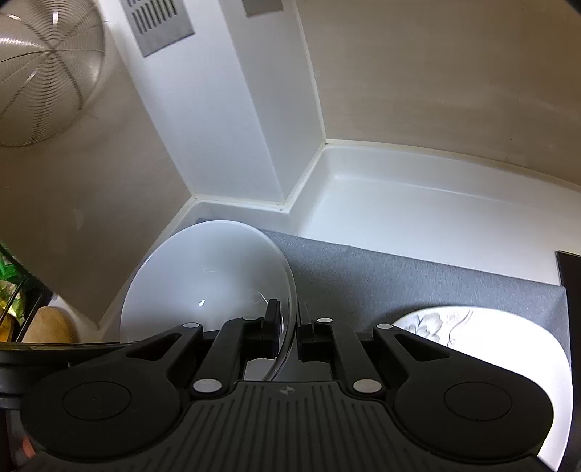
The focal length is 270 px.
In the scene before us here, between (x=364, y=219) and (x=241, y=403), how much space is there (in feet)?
1.036

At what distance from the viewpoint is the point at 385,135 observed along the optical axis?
34.8 centimetres

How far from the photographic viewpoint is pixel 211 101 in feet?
0.821

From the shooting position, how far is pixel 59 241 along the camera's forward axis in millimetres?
202

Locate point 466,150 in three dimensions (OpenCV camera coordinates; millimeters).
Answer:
(245, -121, 302)

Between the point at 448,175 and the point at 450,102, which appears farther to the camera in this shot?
the point at 448,175

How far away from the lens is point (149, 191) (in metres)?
0.306

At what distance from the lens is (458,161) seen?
0.310m

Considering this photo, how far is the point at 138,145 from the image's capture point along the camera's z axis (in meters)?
0.276

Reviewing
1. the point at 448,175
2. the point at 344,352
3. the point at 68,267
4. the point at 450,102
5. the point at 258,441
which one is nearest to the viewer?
the point at 258,441

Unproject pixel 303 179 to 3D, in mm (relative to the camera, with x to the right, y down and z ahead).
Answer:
(19, -78, 353)

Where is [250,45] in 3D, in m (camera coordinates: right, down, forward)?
(-0.038, -0.185, 0.210)

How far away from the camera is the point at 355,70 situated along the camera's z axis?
29.2cm

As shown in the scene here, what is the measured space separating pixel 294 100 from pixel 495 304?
0.328 metres

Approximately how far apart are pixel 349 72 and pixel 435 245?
0.797ft

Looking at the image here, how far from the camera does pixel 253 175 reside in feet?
1.037

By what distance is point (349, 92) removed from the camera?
321 mm

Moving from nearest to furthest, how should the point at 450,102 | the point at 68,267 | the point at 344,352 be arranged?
the point at 344,352
the point at 68,267
the point at 450,102

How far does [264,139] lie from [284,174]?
0.059 meters

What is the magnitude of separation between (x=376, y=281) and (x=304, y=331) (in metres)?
0.203

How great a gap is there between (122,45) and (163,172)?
177 millimetres

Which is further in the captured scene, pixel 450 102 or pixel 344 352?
pixel 450 102

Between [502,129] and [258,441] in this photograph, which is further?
[502,129]
